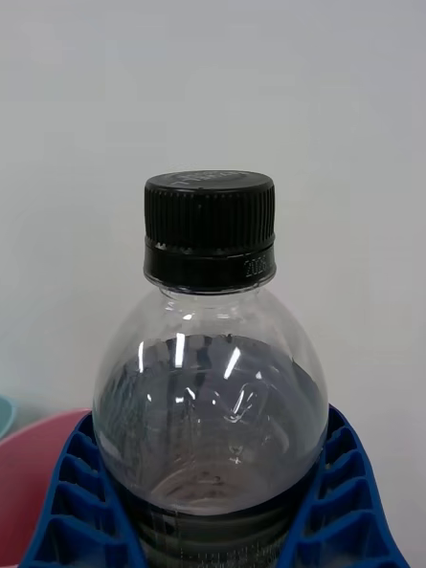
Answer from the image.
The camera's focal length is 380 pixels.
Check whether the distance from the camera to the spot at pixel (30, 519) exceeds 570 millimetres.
No.
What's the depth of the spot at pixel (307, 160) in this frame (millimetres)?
267 millimetres.
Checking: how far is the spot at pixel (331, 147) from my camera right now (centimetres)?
26.0 centimetres.
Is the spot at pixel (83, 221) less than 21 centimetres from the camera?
No.
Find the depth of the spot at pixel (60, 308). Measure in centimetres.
38.0 centimetres.
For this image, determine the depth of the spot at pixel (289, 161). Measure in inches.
10.7 inches.
